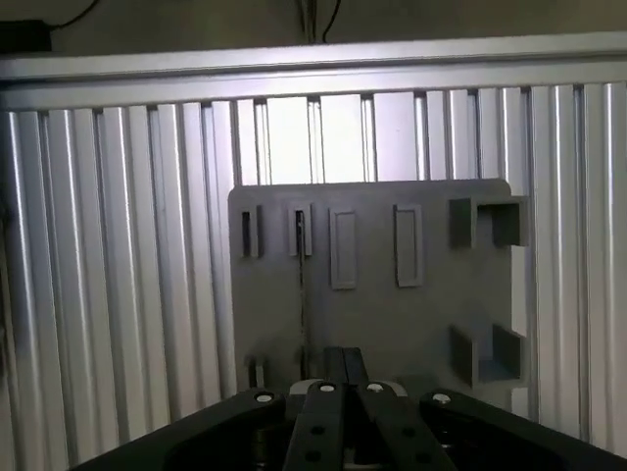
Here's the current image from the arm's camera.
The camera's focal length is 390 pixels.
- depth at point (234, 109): 29 centimeters
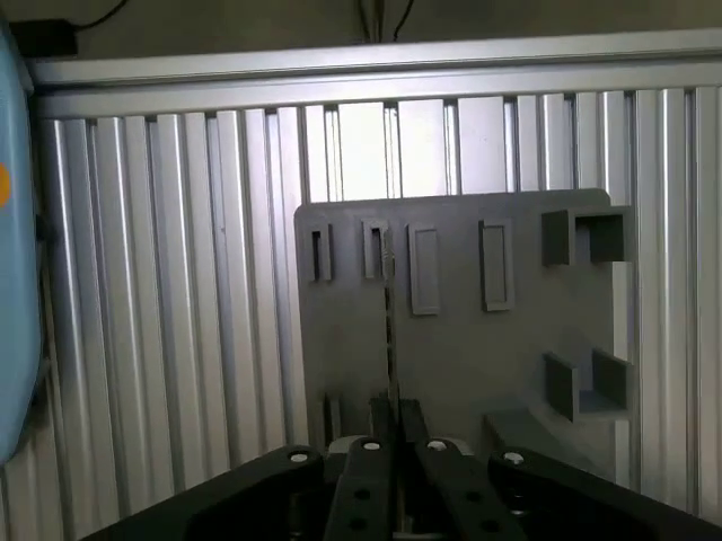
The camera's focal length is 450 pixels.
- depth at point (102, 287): 30 centimeters
